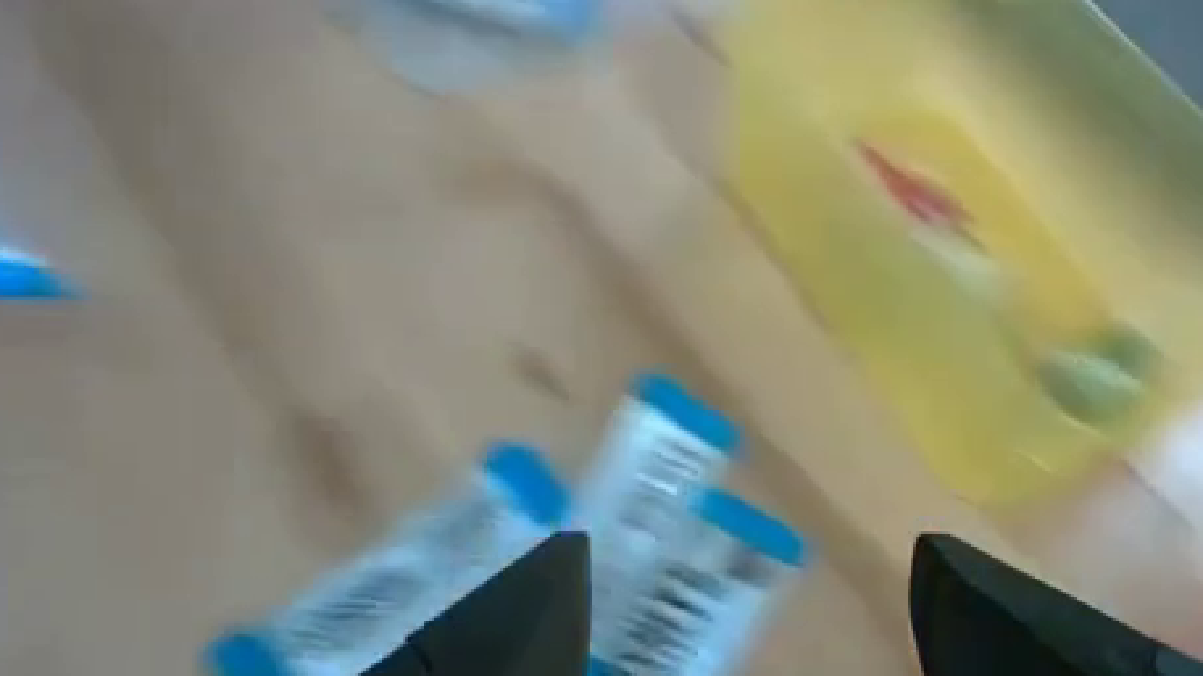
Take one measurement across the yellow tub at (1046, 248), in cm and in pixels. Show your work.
Real span ~ 13.7 cm
Edge pixels: (830, 324), (1159, 75)
Span in pixels = sqrt((1159 - 830)**2 + (324 - 75)**2) = 413 px
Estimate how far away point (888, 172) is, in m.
0.329
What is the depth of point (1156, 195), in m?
0.292
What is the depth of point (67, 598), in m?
0.211
